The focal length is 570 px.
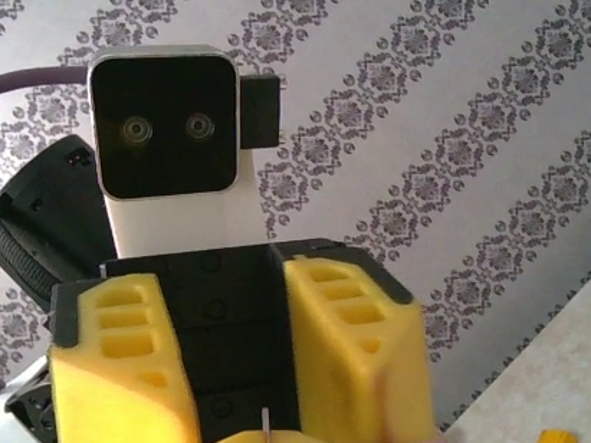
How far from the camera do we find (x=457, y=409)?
29.43 inches

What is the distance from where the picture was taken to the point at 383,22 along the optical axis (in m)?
0.703

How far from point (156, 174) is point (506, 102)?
643 millimetres

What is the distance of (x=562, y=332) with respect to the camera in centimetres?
64.4

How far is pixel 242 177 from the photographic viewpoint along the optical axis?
18.6 centimetres

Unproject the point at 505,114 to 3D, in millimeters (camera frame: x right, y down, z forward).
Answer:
(261, -133, 727)

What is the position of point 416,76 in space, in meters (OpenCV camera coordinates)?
(0.147, -0.177, 0.713)

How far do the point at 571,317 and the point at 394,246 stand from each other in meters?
0.216

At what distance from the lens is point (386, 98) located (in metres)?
0.711

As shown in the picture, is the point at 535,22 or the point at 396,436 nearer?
the point at 396,436

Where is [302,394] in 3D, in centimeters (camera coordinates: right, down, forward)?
(0.2, 4.7, 15.2)

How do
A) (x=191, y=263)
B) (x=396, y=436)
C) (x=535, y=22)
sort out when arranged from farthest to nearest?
(x=535, y=22), (x=191, y=263), (x=396, y=436)

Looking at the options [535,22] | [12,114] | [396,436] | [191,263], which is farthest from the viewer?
[535,22]

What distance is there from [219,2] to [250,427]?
610mm

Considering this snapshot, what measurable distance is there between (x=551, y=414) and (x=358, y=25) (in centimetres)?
48.4

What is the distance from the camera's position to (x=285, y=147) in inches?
27.70

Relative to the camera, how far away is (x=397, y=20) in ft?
2.313

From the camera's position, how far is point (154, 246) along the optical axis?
0.185 m

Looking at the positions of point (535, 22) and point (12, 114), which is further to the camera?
point (535, 22)

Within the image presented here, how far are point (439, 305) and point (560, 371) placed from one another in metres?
0.173

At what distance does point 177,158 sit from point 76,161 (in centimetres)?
8.6

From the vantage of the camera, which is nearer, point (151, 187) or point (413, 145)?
point (151, 187)

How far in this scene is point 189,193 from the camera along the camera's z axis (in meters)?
0.182
